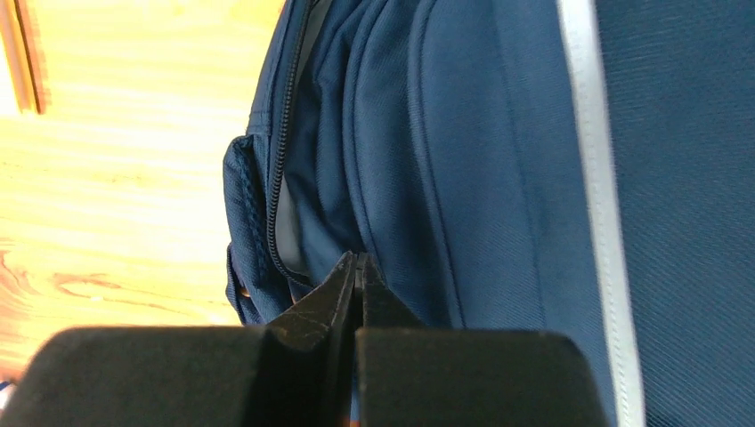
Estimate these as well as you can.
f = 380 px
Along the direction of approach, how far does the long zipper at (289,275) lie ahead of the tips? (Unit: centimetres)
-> 0.9cm
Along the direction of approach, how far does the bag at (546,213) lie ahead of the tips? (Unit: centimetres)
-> 1.1cm
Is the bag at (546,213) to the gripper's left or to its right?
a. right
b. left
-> a.
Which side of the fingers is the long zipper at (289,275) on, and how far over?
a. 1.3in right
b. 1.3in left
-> b.
